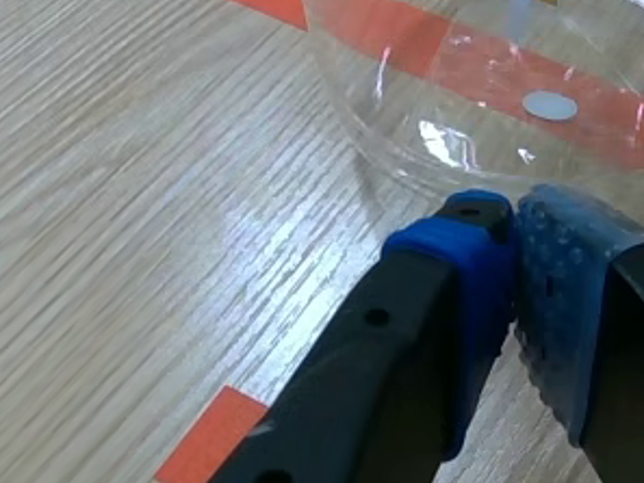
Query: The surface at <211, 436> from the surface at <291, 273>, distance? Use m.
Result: 0.035 meters.
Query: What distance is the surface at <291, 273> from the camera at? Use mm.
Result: 173 millimeters.
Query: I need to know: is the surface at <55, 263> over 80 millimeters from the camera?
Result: Yep.
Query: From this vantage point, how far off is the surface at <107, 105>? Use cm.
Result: 21.3 centimeters.
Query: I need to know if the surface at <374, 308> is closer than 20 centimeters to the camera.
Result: Yep.
